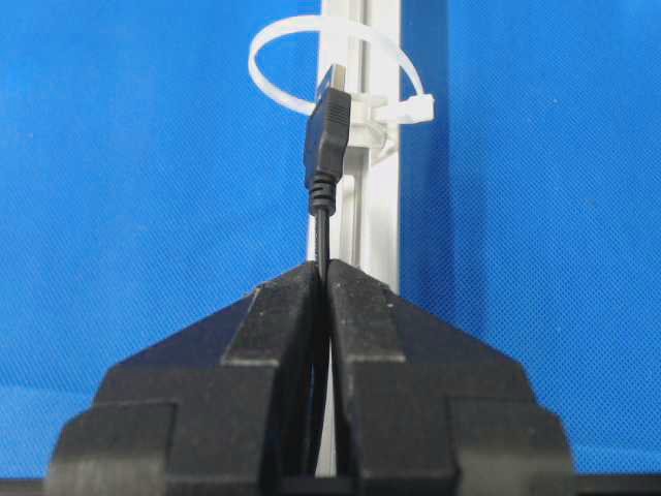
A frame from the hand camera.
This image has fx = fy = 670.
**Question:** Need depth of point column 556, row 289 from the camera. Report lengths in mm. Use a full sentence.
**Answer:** The distance between the lens and point column 556, row 289 is 228 mm.

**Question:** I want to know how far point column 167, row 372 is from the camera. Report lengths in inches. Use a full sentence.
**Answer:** Looking through the camera, point column 167, row 372 is about 3.1 in away.

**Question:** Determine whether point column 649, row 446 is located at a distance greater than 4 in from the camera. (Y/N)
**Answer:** Y.

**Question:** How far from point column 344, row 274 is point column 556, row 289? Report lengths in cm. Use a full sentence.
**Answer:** Between point column 556, row 289 and point column 344, row 274, the distance is 12.4 cm.

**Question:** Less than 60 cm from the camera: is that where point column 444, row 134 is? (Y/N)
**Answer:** Y.

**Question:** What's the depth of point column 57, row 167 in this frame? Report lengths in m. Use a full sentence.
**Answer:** From the lens, point column 57, row 167 is about 0.250 m away.

